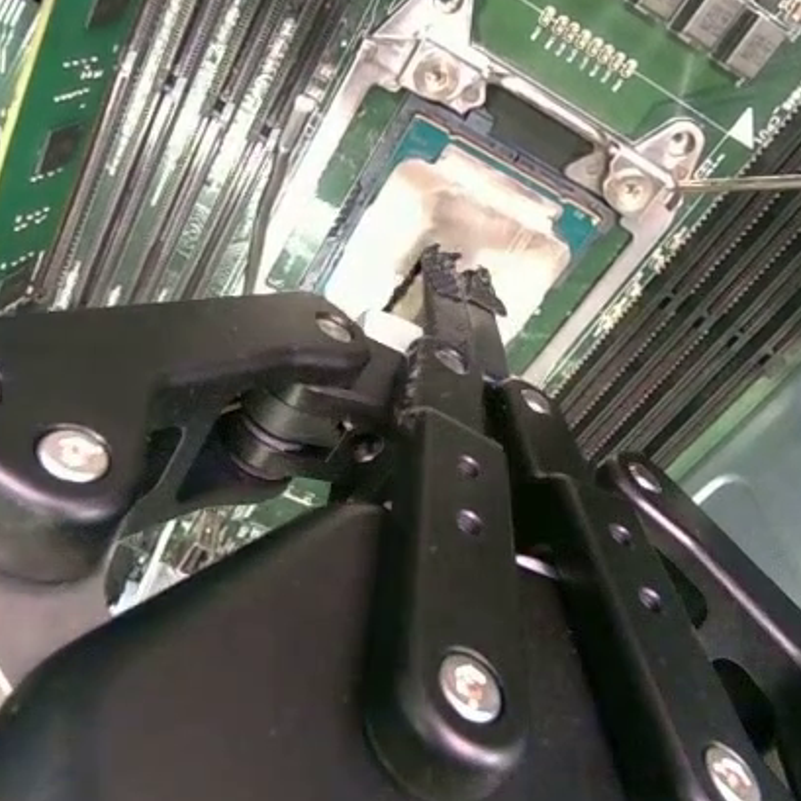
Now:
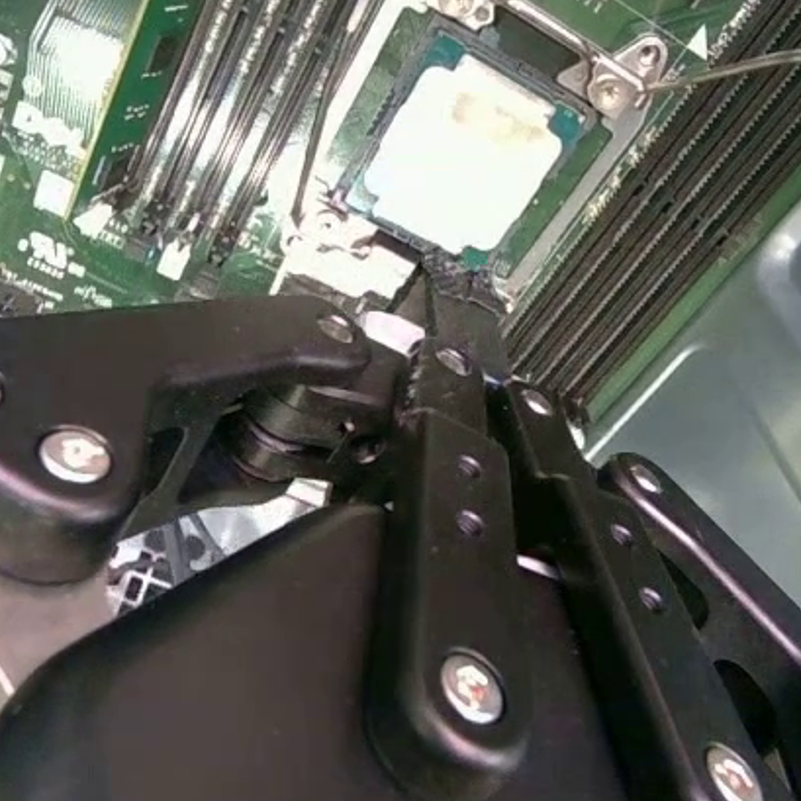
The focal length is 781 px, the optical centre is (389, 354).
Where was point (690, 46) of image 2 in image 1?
[732, 132]
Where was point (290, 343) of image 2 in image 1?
on the gripper
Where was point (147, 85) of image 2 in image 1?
[42, 187]
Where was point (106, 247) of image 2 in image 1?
hidden
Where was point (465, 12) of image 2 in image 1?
[448, 93]
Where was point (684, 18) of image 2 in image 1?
[726, 99]
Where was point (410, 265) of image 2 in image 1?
hidden
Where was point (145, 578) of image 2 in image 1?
hidden
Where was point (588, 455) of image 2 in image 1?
hidden
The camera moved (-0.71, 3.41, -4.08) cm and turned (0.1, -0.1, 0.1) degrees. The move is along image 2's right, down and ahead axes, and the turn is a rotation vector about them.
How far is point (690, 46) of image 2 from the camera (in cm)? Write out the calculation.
Match in image 1: (732, 132)
Lens distortion: small
Without the rotation = (732, 132) rotated by (-0.1, 0.1, -0.1) degrees = (733, 133)
Disparity in y = 133 - 46 = 87 px
Pixels from centre = 133 - 354 = -221 px
Depth = (focal length * move down - pixels from centre * move ahead) / disparity = (781 * 3.41 - (-221) * (-4.08)) / 87 = (2663.21 - 901.68) / 87 = 1761.53 / 87 = 20.2 cm
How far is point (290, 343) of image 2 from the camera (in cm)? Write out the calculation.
Match in image 1: it moves with the camera, so can't triangulate
Estimated depth ≈ 10.5 cm
